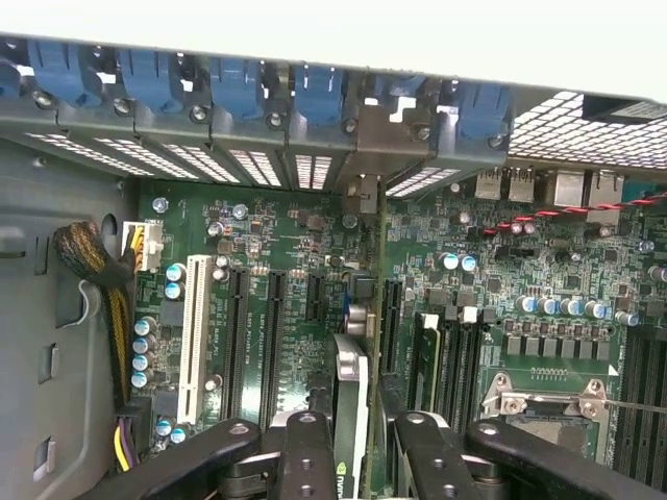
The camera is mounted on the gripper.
[request] Camera distance of the board located at 293,272, in centimetres? Just the number.
[reply] 22.2
[request] What's the depth of the gpu located at 350,401 in this frame, in centimetres? Just the number.
[reply] 14.0
[request] As seen in the photo, which lies farther from the camera: the point at 536,384 or the point at 350,152?
[reply] point at 536,384
[request] Tell me how much more distant the point at 69,48 is than the point at 336,34. I need it in centimetres. Just the number.
[reply] 2.3
[request] I'd like to know the distance between the gpu located at 350,401 and the board located at 293,272. I need it in centimetres. Just the number.
[reply] 9.5
[request] The point at 344,256 — depth, in centimetres? Just the number.
[reply] 22.3
[request] Tell me the distance from the camera to the point at 404,257. I need it in centimetres. Just the number.
[reply] 22.5
[request] Does the point at 394,302 lie beyond 50 cm of the camera? Answer yes or no.
[reply] no
